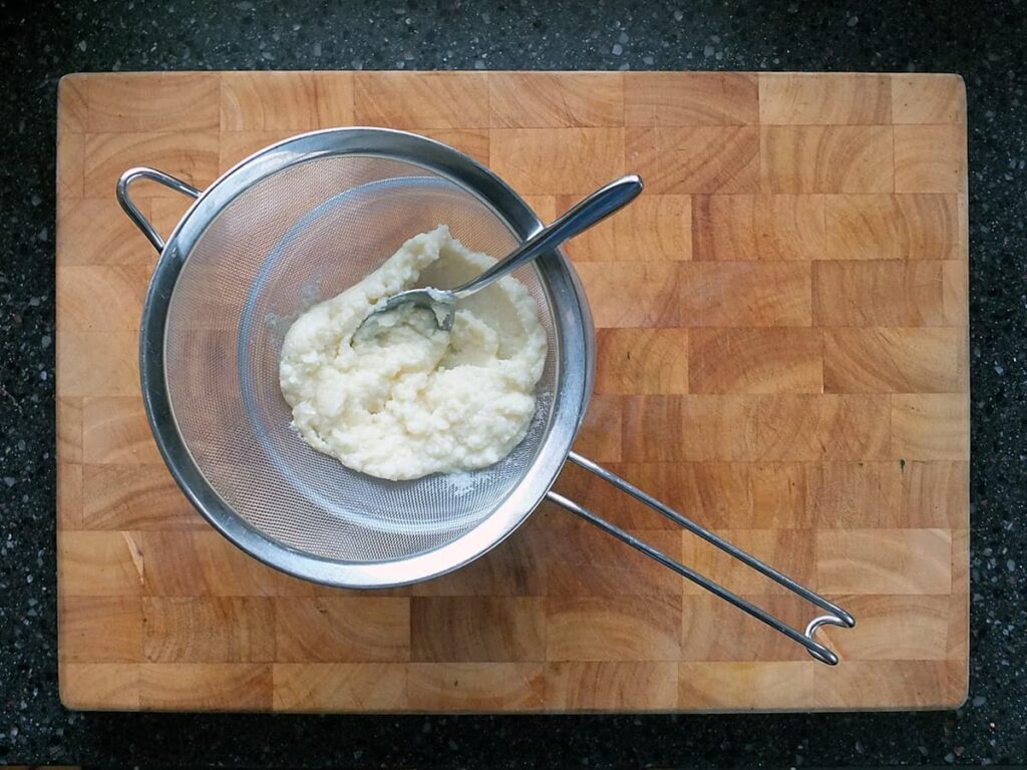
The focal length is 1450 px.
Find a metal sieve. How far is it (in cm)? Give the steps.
Pixel: (307, 262)
Opposite edges: (122, 179), (830, 662)
Size in the image = sqrt((830 - 122)^2 + (662 - 179)^2) = 857 px
Actual size ≈ 39.3 cm
Depth = focal length * actual size / size in the image = 1450 * 39.3 / 857 = 66.5 cm
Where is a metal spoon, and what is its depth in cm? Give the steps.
Pixel: (515, 258)
Opposite edges: (358, 334), (640, 185)
Size in the image = sqrt((640 - 358)^2 + (334 - 185)^2) = 319 px
Actual size ≈ 13.5 cm
Depth = focal length * actual size / size in the image = 1450 * 13.5 / 319 = 61.4 cm
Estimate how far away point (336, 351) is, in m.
0.669
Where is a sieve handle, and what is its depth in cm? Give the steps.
Pixel: (703, 582)
Opposite edges: (568, 458), (836, 655)
Size in the image = sqrt((836 - 568)^2 + (655 - 458)^2) = 333 px
Actual size ≈ 14.9 cm
Depth = focal length * actual size / size in the image = 1450 * 14.9 / 333 = 64.9 cm
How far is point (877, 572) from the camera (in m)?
0.705
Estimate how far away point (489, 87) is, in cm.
69.7
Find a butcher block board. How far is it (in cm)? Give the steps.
Pixel: (685, 404)
Opposite edges: (62, 466), (963, 355)
Size in the image = sqrt((963 - 62)^2 + (466 - 355)^2) = 908 px
Actual size ≈ 43.8 cm
Depth = focal length * actual size / size in the image = 1450 * 43.8 / 908 = 69.9 cm
